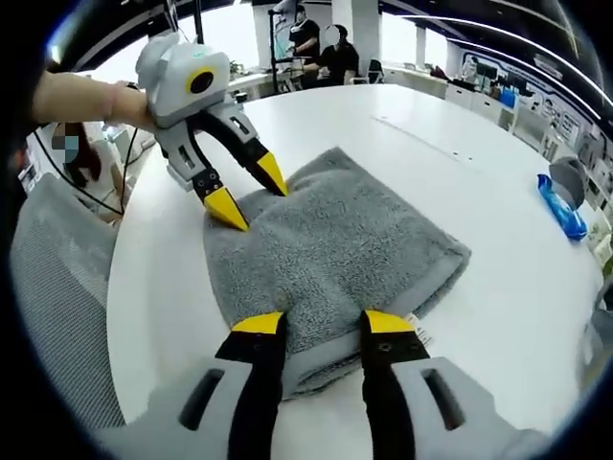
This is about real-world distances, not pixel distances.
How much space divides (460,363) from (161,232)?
0.336m

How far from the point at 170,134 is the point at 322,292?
183 mm

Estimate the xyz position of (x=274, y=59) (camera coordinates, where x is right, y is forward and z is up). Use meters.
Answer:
(-0.401, 1.370, 1.483)

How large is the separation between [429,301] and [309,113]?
1.572 feet

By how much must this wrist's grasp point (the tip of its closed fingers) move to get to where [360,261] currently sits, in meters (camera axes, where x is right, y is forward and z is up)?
(0.017, 0.004, 0.030)

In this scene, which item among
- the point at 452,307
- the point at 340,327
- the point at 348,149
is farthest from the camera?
the point at 348,149

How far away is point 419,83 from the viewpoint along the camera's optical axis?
213.7 cm

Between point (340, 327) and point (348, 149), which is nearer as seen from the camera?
point (340, 327)

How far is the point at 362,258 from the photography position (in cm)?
13.3

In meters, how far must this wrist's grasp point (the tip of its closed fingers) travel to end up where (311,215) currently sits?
0.073

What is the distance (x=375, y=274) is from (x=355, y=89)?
2.730 ft

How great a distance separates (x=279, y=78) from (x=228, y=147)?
208.9 centimetres

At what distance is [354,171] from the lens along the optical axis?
0.632 feet

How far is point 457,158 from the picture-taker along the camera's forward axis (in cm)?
28.6

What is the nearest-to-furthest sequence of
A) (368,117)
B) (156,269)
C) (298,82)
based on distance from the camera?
(156,269) → (368,117) → (298,82)

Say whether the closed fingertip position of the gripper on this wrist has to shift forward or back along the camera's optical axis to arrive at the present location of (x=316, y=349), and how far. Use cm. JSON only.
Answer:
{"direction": "back", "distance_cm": 3.0}

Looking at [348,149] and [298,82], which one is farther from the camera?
[298,82]

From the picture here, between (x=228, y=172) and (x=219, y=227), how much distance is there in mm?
138

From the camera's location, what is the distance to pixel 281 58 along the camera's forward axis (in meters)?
1.380

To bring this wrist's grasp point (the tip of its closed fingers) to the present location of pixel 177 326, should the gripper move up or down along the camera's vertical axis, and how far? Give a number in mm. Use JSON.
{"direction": "down", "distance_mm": 32}

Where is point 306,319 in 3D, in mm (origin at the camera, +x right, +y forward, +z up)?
(-7, 109, -57)

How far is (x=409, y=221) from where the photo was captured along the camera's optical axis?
0.145 metres

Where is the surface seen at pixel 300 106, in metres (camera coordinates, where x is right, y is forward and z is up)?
(-0.052, 0.510, 0.331)

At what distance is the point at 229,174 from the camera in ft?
0.897

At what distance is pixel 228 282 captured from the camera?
136 millimetres

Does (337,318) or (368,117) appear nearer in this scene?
(337,318)

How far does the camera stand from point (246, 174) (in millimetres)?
269
